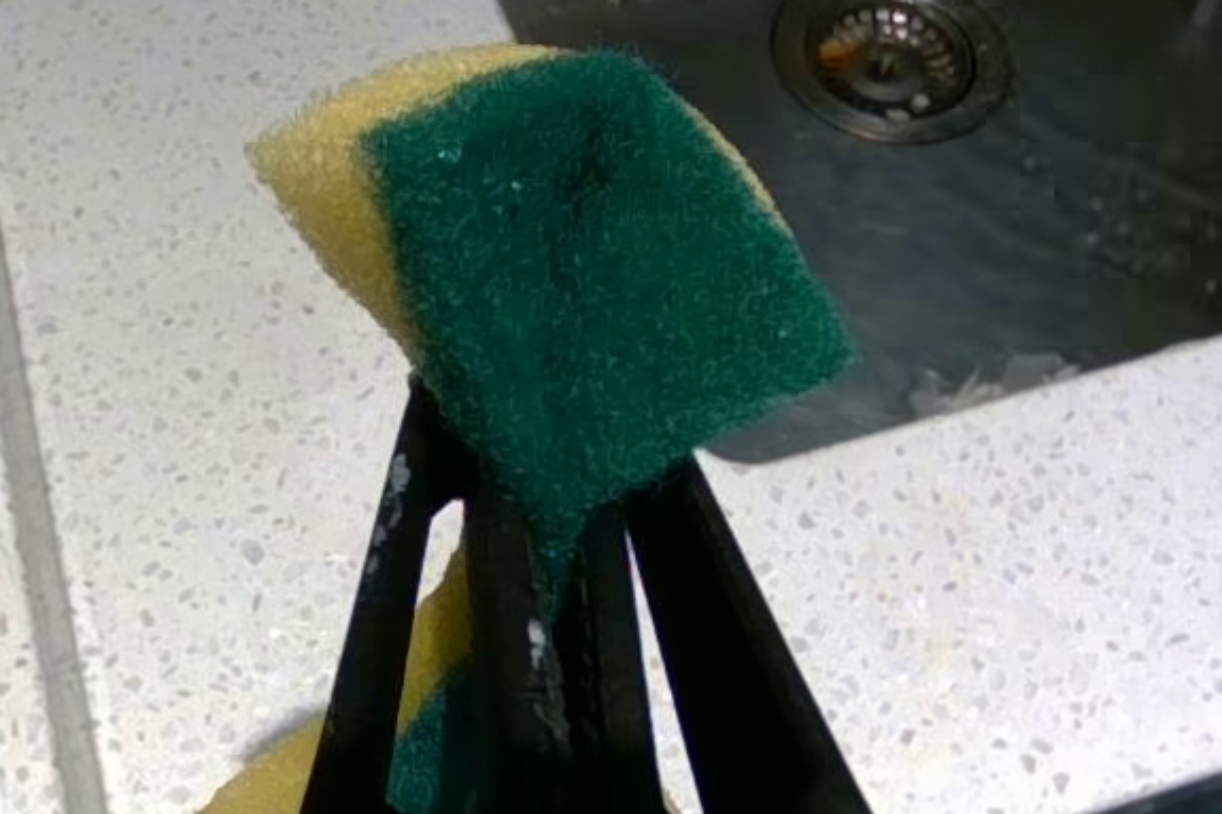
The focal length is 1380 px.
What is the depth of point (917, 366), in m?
0.597
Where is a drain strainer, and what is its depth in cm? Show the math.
Position in the image: (893, 62)
Opposite edges: (772, 52), (1008, 52)
Size in the image = 1008 - 772 = 236 px
Real size ≈ 11.6 cm
Distance from the camera = focal length * real size / size in the image = 1380 * 11.6 / 236 = 67.8 cm
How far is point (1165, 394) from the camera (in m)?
0.335
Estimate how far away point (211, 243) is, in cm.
35.5
